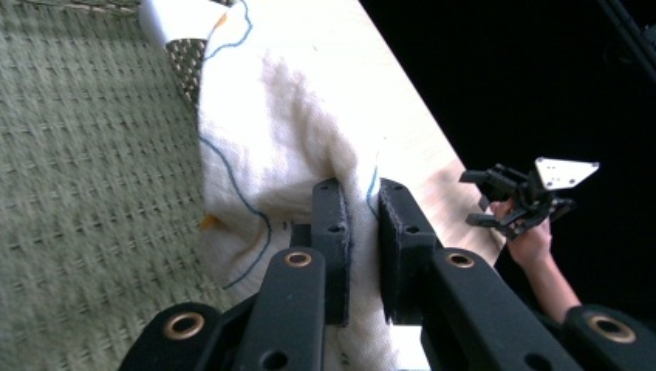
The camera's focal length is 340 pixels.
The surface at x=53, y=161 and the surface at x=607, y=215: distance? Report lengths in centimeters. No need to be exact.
150 cm
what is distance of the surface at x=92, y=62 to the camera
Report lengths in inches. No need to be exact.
11 in
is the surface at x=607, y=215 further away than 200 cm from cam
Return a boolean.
false
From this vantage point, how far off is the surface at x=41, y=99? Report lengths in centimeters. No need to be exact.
24 cm
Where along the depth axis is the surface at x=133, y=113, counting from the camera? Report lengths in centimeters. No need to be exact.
28 cm
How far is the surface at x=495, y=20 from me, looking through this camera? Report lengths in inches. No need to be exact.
39 in
